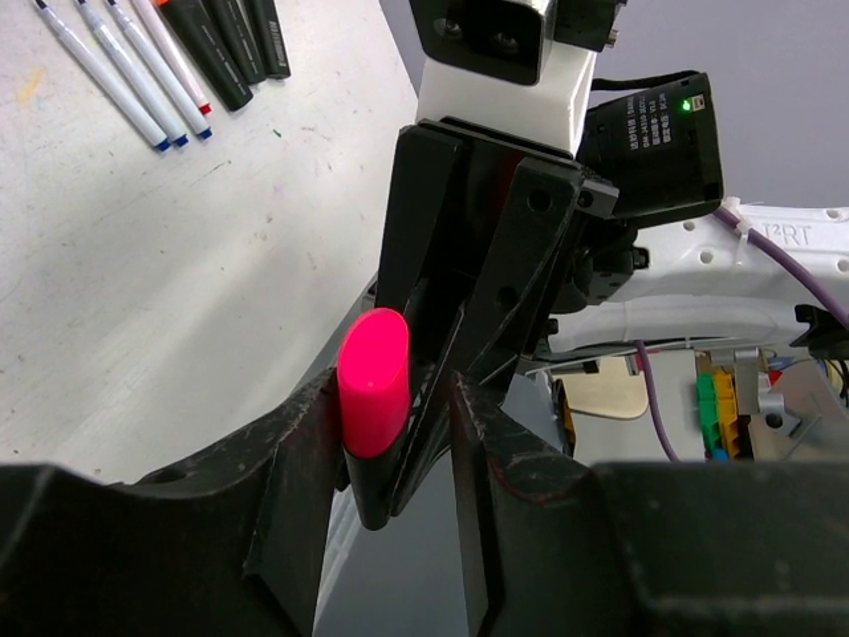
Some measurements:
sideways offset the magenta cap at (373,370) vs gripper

0.4 cm left or so.

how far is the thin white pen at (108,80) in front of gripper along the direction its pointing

Estimated 20.0 cm.

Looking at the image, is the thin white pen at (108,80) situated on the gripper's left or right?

My answer: left.

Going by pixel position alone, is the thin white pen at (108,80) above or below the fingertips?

In the picture, the thin white pen at (108,80) is above the fingertips.

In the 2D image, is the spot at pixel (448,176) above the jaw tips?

Yes.

